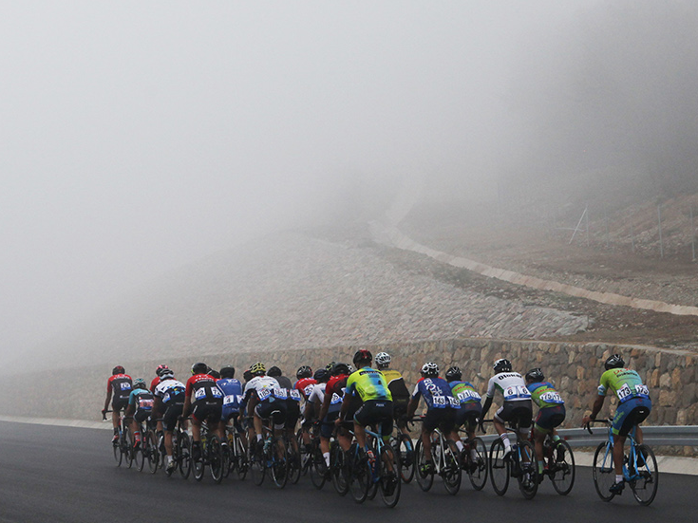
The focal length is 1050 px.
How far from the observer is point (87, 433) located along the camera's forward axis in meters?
32.5

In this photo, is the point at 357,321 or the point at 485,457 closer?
the point at 485,457

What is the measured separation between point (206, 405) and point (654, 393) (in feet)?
27.9

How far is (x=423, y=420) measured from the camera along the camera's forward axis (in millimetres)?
15452

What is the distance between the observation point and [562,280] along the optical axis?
39.9m

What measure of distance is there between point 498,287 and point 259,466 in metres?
21.8

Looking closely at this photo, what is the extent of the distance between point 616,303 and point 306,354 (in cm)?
983

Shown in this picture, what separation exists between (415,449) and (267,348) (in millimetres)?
23577

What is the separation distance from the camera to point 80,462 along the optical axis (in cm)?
2086

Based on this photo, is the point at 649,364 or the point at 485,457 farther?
the point at 649,364

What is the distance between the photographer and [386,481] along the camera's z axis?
544 inches

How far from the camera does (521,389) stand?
14.1 metres

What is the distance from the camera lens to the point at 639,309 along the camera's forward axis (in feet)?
103

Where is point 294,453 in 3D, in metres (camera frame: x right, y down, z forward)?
(-0.86, 2.98, 16.52)

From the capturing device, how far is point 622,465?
13115 mm

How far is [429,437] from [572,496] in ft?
7.12

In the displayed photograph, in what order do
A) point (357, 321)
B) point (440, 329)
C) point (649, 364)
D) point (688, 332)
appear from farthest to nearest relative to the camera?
point (357, 321) > point (440, 329) > point (688, 332) > point (649, 364)

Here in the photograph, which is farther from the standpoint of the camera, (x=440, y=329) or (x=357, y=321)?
(x=357, y=321)

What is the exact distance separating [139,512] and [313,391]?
378cm

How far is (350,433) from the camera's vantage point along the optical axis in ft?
48.5

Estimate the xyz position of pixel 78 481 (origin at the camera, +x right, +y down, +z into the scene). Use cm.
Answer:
(-436, 354, 1682)

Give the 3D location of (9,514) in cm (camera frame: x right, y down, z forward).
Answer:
(-406, 302, 1244)

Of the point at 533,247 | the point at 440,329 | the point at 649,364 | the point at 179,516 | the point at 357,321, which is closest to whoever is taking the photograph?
the point at 179,516
